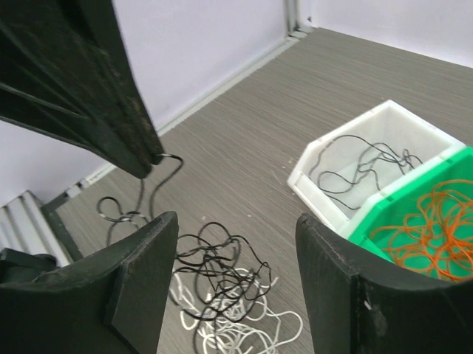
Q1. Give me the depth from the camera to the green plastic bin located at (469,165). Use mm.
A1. 364 millimetres or so.

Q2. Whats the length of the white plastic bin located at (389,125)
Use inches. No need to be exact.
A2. Around 7 inches, longest side.

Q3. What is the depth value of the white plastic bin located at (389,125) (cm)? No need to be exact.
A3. Depth: 45 centimetres.

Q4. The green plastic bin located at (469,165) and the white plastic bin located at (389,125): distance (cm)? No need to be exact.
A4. My estimate is 12 centimetres.

